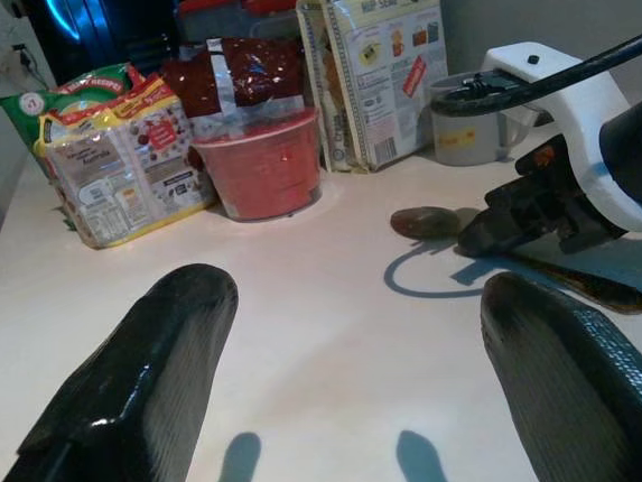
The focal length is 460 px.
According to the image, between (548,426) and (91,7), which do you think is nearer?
(548,426)

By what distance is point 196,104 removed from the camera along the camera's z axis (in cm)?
48.8

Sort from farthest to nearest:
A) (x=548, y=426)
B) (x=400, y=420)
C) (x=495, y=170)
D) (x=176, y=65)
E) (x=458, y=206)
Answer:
(x=176, y=65)
(x=495, y=170)
(x=458, y=206)
(x=400, y=420)
(x=548, y=426)

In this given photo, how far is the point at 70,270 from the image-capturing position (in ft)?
1.420

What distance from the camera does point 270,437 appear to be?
0.201 meters

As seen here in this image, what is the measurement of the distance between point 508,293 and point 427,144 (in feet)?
1.502

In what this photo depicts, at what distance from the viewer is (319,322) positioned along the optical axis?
272 mm

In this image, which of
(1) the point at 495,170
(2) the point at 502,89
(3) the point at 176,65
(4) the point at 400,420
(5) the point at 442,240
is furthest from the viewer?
(3) the point at 176,65

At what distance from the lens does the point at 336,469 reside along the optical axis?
0.589 feet

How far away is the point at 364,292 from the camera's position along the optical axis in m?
0.293

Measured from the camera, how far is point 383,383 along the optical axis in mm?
216

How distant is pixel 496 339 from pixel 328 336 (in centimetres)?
17.1

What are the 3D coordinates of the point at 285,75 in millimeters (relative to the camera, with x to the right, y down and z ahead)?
(-39, -180, 500)

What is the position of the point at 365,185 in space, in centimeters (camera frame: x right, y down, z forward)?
(4.6, -5.7, 47.4)

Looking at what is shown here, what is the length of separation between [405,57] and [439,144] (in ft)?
0.324

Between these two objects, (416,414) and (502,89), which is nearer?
(416,414)

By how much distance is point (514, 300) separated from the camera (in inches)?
3.44

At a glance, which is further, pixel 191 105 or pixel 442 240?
pixel 191 105

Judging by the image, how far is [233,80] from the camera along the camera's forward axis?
0.485 meters

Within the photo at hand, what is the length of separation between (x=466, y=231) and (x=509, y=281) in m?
0.213

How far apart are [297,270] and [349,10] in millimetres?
264

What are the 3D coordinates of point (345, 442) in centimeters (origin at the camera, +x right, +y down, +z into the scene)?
(1.0, 8.5, 19.0)

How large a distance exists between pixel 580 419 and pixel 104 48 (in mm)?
625
